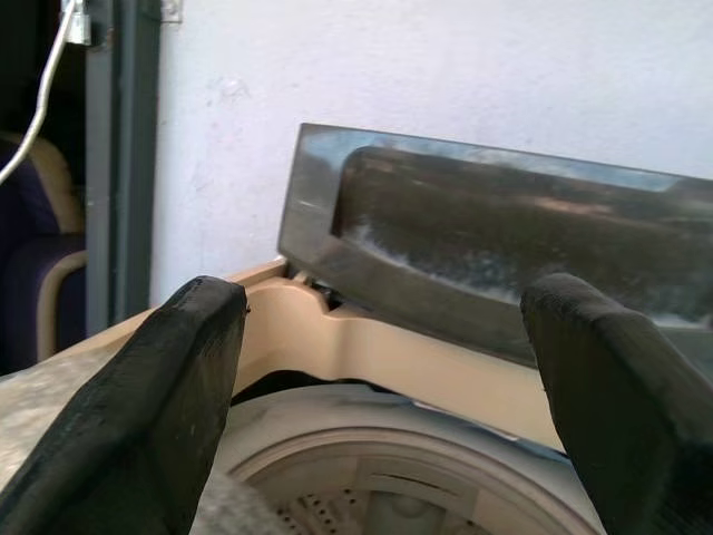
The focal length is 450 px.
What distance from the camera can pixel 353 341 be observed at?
0.425 metres

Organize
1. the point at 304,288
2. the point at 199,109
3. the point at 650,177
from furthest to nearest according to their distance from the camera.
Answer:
the point at 199,109 → the point at 304,288 → the point at 650,177

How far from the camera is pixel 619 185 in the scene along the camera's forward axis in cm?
32.8

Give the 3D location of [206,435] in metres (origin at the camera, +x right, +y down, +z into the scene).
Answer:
(-0.026, 0.031, 0.079)

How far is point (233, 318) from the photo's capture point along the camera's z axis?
8.9 cm

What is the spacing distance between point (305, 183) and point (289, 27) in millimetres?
287

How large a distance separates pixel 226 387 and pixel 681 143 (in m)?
0.545

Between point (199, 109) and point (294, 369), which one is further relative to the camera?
point (199, 109)

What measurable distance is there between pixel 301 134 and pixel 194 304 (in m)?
0.365

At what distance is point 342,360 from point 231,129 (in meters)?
0.393

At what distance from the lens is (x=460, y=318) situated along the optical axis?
0.372m

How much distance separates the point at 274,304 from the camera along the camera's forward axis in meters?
0.424

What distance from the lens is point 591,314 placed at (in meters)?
0.077

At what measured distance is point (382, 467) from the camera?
46.7 cm

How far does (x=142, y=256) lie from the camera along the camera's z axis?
773 mm

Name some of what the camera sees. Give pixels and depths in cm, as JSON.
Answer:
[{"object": "raised dark lid", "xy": [501, 234], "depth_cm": 36.1}]

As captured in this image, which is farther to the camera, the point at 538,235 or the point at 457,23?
the point at 457,23

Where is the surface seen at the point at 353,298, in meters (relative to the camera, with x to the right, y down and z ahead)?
(-0.002, 0.034, 0.413)
